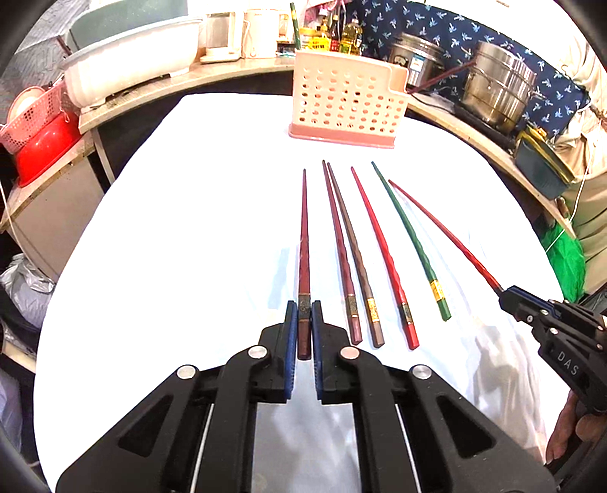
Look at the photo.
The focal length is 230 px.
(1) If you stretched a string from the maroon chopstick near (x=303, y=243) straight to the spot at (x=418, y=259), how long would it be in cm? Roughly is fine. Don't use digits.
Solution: twelve centimetres
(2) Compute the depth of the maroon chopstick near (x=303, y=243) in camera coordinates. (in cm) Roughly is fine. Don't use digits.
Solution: twenty centimetres
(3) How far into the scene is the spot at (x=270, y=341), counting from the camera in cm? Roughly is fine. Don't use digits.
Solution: nine centimetres
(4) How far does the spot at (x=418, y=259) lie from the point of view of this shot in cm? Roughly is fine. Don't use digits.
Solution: twenty-two centimetres
